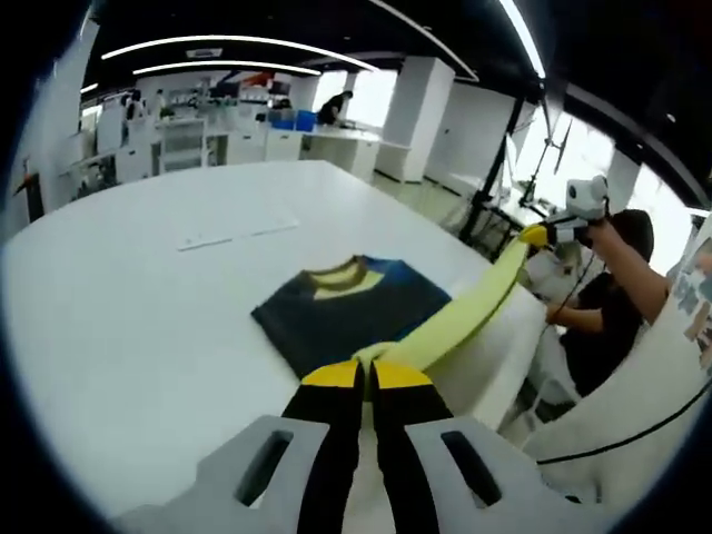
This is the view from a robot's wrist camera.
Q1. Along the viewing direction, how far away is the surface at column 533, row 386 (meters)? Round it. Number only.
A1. 0.66

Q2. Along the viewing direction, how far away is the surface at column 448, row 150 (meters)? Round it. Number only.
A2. 4.24

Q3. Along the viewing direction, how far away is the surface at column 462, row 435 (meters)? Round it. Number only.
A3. 0.05

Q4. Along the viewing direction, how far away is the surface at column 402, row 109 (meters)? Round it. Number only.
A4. 3.55

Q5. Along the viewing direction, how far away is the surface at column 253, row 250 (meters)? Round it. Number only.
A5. 0.43

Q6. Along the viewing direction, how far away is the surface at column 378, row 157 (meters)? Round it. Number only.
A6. 4.13

